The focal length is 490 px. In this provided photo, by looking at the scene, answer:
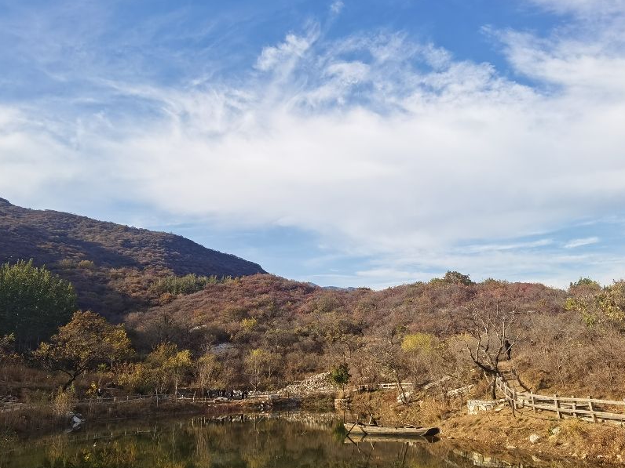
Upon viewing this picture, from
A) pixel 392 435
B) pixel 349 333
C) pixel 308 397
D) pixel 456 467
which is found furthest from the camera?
pixel 349 333

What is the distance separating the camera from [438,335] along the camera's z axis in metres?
57.3

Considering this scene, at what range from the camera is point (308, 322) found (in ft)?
243

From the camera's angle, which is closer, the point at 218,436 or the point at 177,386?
the point at 218,436

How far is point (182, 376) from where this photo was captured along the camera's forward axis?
56.2m

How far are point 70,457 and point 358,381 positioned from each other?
3062 centimetres

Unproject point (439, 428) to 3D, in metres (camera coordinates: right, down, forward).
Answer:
(8.33, 12.81, 31.26)

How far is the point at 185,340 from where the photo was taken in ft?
217

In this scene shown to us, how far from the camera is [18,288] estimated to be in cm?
6033

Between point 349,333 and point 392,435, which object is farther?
point 349,333

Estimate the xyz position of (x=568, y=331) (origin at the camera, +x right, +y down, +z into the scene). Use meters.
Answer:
(18.48, 7.16, 34.09)

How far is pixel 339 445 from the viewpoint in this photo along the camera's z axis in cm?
3006

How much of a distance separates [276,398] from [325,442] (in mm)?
23317

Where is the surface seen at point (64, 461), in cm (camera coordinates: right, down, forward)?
(-1269, 1181, 2588)

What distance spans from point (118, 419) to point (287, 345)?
26461mm

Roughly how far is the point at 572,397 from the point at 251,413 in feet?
101

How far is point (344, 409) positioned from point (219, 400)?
1392 cm

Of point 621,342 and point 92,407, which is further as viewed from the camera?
point 92,407

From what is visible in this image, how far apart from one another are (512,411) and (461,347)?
1337 cm

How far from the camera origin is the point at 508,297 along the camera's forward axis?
225 ft

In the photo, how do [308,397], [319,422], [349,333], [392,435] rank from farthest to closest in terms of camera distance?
[349,333] → [308,397] → [319,422] → [392,435]

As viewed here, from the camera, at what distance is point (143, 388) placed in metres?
51.6

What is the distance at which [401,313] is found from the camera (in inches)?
2834
